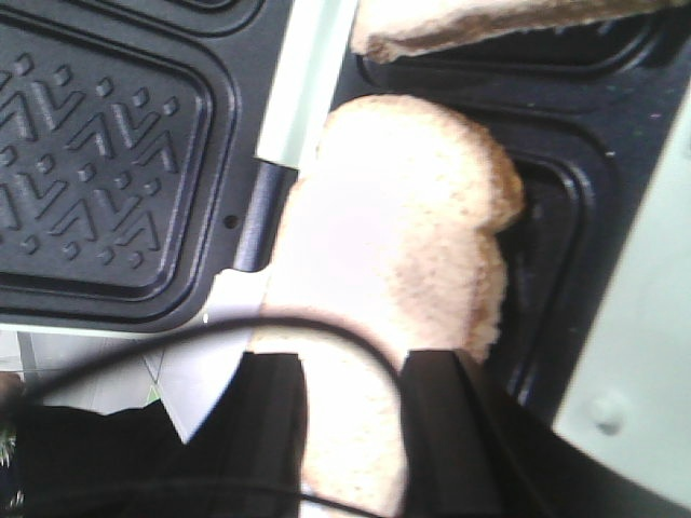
Of the pair the point at (451,326) and the point at (67,42), the one farther out is the point at (67,42).
In this image, the depth of the point at (324,126) is roughly 0.20 meters.
The point at (396,419) sits 0.15 meters from the camera.
In this photo, of the point at (289,399) and the point at (405,296), the more distant one is the point at (405,296).
Relative to the camera, the point at (685,165) sits at a depth of 0.11 meters.
